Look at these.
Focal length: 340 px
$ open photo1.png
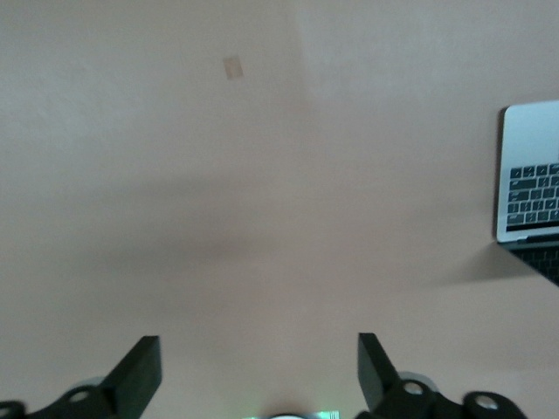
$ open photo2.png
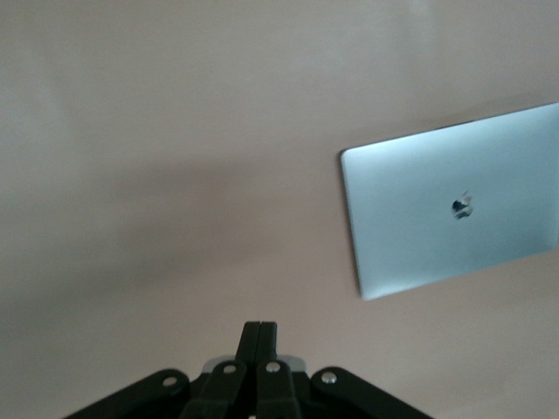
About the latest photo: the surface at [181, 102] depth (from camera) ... 36.8 cm
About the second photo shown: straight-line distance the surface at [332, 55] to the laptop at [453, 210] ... 25.7 cm
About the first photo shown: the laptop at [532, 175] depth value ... 50.6 cm
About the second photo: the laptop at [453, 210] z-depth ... 45.1 cm
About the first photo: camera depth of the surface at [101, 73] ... 47.9 cm
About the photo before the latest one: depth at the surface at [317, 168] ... 51.4 cm
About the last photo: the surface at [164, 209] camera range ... 39.8 cm
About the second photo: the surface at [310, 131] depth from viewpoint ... 39.8 cm
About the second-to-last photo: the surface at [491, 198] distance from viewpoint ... 52.3 cm
